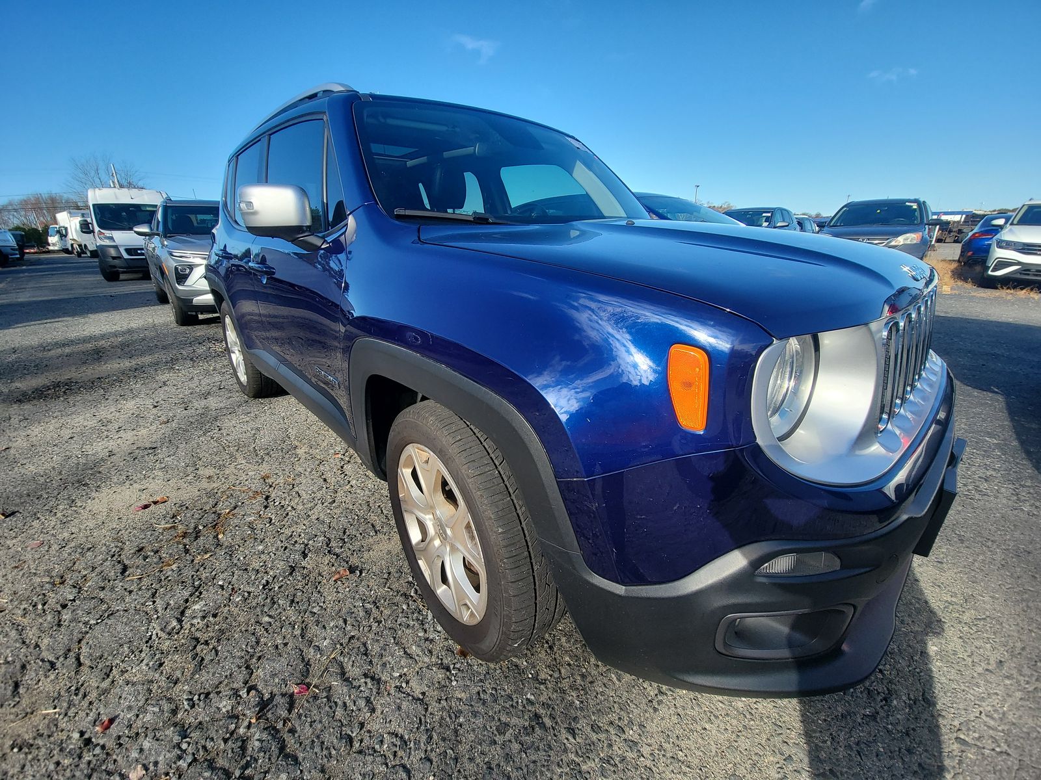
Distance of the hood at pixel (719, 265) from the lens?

1343 mm.

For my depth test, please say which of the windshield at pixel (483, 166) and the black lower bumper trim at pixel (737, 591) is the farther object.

The windshield.

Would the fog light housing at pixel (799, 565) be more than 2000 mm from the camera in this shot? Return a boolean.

False

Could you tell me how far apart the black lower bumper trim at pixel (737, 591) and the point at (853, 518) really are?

248 mm.

